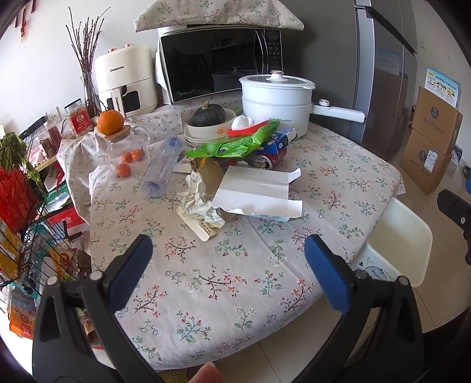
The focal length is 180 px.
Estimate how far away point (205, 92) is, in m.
0.570
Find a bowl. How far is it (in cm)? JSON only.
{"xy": [211, 132], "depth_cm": 47.7}
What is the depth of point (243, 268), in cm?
25.2
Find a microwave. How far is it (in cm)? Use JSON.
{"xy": [203, 60], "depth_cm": 49.2}
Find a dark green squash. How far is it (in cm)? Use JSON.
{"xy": [210, 115], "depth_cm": 47.8}
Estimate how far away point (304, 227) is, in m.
0.295
